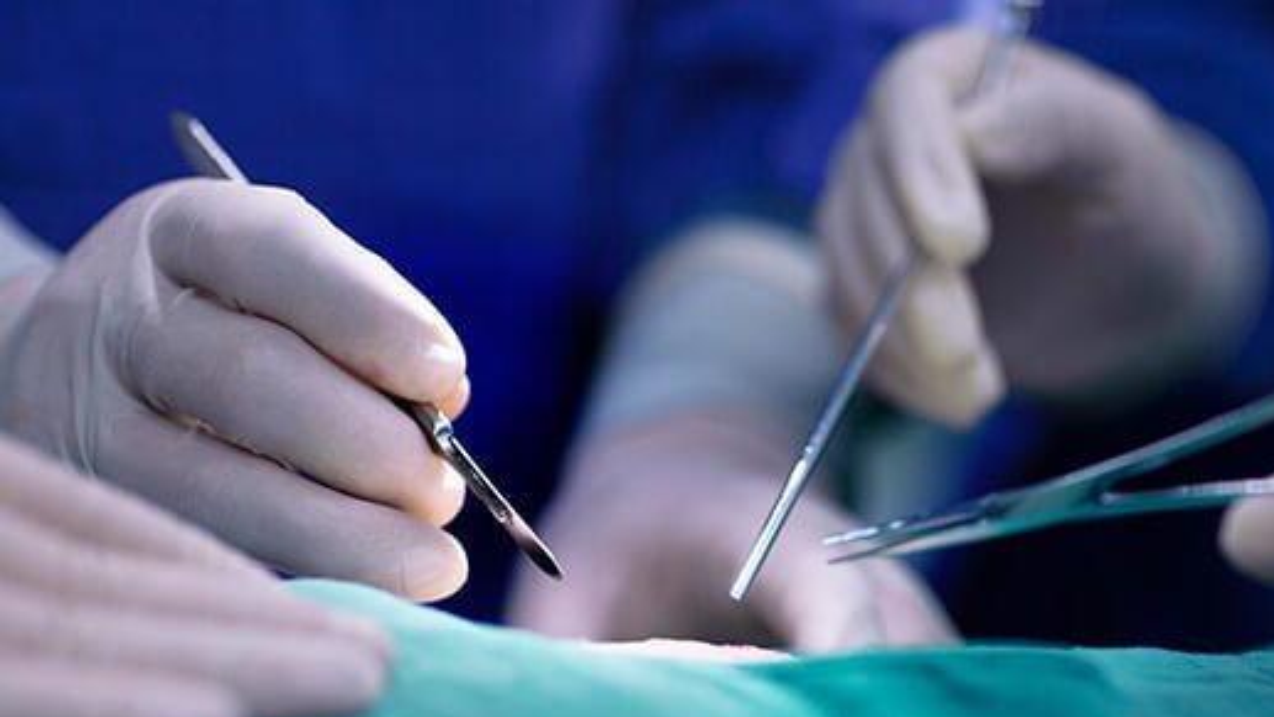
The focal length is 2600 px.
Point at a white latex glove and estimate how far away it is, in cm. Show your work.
Position in the image: (693, 548)
Edges: (545, 518), (949, 622)
Size in pixels = √((949 − 545)² + (622 − 518)²) = 417 px
True size ≈ 12.1 cm
Distance = focal length × true size ÷ size in pixels = 2600 × 12.1 ÷ 417 = 75.4 cm
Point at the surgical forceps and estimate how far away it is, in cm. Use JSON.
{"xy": [1248, 417], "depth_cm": 46.7}
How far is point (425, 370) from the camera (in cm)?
53.4
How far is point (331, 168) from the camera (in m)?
0.83
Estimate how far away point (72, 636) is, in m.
0.41
